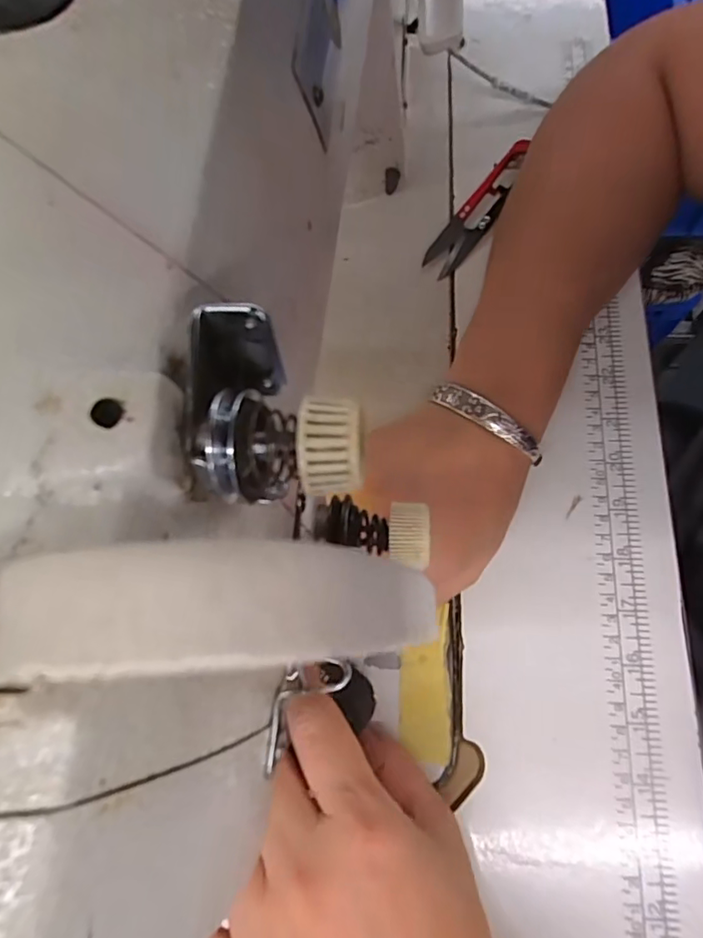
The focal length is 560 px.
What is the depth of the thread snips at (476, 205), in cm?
34.4
